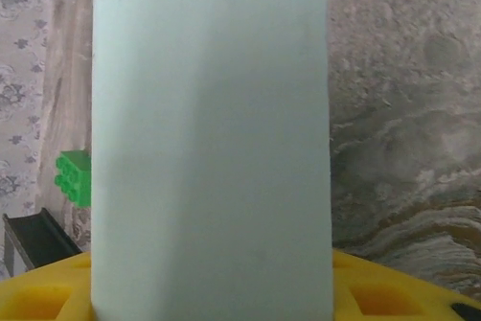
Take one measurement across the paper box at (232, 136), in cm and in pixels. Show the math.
Real size ≈ 4.0 cm
Endpoints: (92, 136), (328, 136)
Apparent size = 328 - 92 = 236 px
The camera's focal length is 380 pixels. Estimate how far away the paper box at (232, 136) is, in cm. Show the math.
Depth = focal length * real size / apparent size = 380 * 4.0 / 236 = 6.4 cm
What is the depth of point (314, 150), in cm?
6.3
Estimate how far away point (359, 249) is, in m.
0.14
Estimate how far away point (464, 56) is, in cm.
11.3
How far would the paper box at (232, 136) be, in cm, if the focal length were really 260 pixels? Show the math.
Depth = focal length * real size / apparent size = 260 * 4.0 / 236 = 4.4 cm
